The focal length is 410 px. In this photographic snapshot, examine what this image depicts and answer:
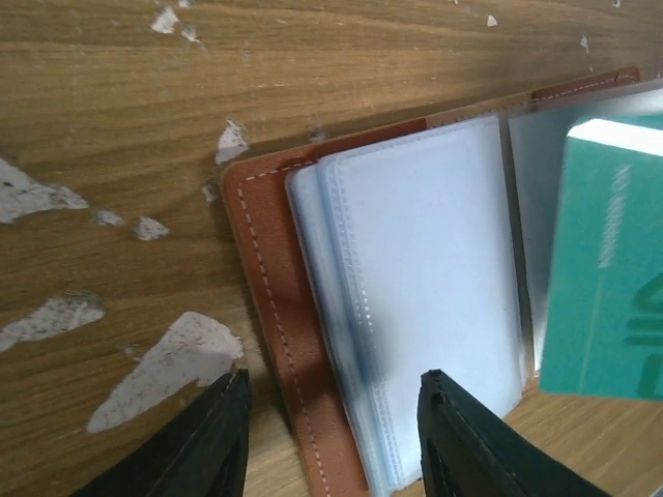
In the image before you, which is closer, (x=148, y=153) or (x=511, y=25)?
(x=148, y=153)

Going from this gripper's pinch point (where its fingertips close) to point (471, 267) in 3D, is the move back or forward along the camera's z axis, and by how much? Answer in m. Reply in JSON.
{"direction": "forward", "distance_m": 0.024}

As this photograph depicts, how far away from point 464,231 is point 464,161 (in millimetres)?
20

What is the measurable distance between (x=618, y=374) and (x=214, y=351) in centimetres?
11.5

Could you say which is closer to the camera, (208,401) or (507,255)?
(208,401)

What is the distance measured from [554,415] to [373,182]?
13.9cm

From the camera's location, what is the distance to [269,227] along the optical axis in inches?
3.60

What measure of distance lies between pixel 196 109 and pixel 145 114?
0.033 ft

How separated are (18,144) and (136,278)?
0.103 ft

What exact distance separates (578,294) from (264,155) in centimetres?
9.4

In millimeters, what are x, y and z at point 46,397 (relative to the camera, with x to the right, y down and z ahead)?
(-55, 28, 78)

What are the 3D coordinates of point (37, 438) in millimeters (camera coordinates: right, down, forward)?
(-57, 36, 78)

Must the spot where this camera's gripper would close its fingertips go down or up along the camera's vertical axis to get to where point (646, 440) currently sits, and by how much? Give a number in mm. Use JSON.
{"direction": "down", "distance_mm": 67}

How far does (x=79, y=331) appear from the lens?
0.080 m

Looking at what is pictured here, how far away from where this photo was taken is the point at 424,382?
0.094m

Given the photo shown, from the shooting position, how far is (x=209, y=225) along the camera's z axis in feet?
0.293

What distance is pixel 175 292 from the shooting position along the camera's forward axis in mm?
88

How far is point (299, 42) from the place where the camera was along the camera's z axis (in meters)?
0.094

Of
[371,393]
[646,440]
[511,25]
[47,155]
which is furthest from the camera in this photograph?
[646,440]

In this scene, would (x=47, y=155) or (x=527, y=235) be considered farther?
(x=527, y=235)

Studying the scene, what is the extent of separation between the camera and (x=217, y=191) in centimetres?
8.9

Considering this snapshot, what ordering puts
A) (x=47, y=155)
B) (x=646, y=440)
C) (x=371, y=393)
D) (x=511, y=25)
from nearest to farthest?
(x=47, y=155) → (x=371, y=393) → (x=511, y=25) → (x=646, y=440)

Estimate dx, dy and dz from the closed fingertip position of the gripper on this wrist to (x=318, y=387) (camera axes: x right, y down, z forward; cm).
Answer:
(-0.4, 0.0, 0.9)

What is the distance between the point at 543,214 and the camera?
0.424 ft

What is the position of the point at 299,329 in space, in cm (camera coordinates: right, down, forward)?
(-0.7, 1.9, 9.9)

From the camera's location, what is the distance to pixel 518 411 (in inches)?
6.11

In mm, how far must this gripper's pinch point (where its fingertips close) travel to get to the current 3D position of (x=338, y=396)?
13
